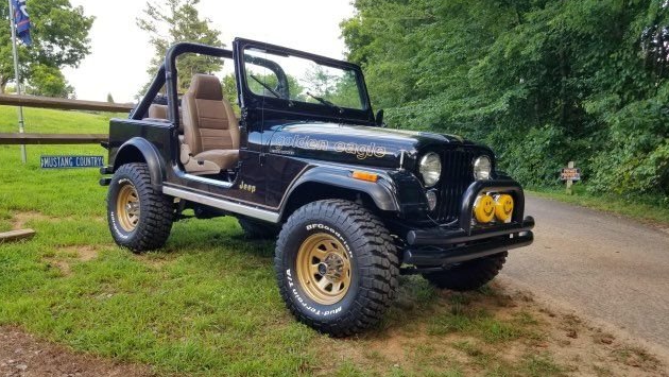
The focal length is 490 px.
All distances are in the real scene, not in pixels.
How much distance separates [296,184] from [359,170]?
472mm

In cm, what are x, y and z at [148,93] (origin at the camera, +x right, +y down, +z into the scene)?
(-189, -96, 493)

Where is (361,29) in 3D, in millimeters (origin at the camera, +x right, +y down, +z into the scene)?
(1147, -6746, 20669)

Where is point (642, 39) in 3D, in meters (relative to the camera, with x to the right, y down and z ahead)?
(6.07, -2.92, 9.62)

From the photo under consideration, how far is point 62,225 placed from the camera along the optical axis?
5.13 meters

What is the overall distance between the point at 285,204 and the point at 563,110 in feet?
37.4

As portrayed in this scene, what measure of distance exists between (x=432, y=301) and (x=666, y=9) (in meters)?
7.23

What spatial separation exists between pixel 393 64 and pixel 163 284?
14.3 m

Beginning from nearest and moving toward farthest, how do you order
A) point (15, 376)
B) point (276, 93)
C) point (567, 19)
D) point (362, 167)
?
point (15, 376), point (362, 167), point (276, 93), point (567, 19)

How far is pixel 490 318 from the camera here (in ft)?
11.2

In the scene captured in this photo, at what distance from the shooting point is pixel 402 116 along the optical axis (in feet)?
52.1

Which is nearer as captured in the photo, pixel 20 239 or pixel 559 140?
pixel 20 239

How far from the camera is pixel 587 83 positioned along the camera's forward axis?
1154 cm

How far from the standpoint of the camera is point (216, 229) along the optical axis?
561cm

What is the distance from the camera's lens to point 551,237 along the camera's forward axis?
20.4ft

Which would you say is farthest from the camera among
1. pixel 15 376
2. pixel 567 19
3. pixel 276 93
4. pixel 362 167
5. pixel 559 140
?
pixel 559 140

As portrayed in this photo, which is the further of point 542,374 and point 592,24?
point 592,24

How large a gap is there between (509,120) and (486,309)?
1102 cm

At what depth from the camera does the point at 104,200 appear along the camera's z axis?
6.73m

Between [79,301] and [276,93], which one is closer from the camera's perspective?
[79,301]

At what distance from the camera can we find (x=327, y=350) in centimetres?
279

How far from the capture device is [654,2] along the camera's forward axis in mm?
7591

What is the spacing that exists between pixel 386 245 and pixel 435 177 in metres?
0.60
